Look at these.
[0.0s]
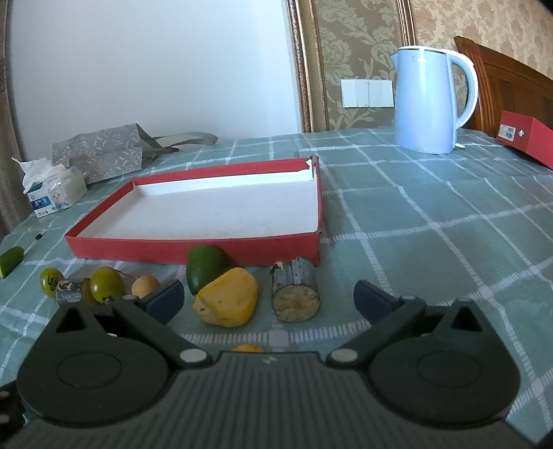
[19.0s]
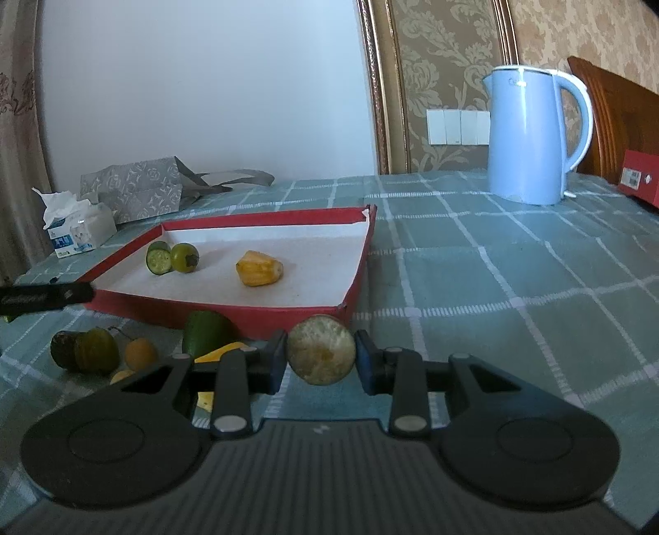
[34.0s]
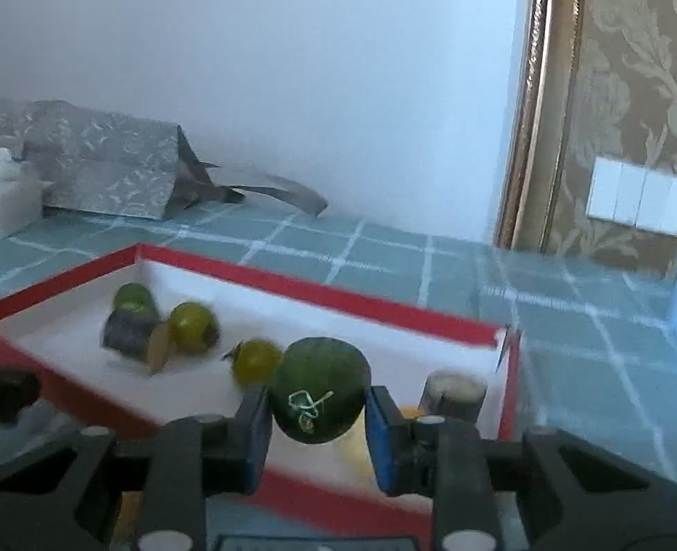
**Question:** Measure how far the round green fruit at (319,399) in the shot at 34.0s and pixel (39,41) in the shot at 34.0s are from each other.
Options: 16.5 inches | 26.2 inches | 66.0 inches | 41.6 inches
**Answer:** 41.6 inches

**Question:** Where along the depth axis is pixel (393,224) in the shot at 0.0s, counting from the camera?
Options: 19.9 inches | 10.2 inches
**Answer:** 10.2 inches

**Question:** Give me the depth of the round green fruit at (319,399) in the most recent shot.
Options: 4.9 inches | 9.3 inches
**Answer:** 4.9 inches

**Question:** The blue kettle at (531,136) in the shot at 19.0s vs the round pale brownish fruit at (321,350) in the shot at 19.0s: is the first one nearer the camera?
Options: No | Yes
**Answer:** No

